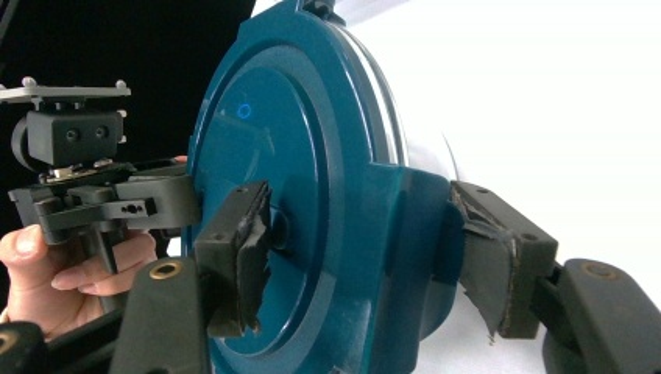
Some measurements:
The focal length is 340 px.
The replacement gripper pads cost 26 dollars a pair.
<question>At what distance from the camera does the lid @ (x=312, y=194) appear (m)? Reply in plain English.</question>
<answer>That's 0.085 m.</answer>
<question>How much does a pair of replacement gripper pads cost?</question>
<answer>26 dollars</answer>
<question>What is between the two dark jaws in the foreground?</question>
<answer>A teal round-faced object</answer>
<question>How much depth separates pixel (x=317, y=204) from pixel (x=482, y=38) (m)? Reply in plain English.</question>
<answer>Close to 0.075 m.</answer>
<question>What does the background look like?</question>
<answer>Bright white on the right, black at upper left</answer>
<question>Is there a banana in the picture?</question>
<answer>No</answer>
